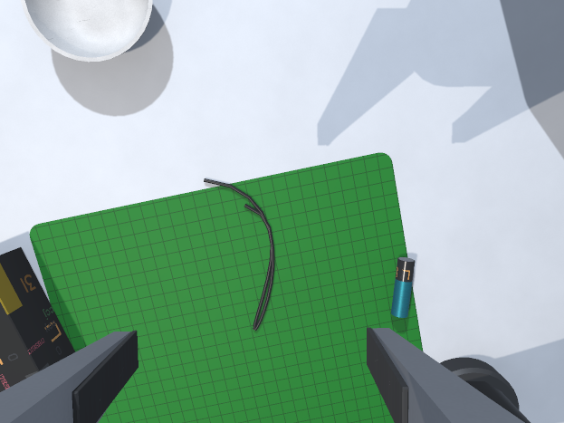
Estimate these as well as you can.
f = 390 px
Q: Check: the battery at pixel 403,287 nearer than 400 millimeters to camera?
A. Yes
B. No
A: A
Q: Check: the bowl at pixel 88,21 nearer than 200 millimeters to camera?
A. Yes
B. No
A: B
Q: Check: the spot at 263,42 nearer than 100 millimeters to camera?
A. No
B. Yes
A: A
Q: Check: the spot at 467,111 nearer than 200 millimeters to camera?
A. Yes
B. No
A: B
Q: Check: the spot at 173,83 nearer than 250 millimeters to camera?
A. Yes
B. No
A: B
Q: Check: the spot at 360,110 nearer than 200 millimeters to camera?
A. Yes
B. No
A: B
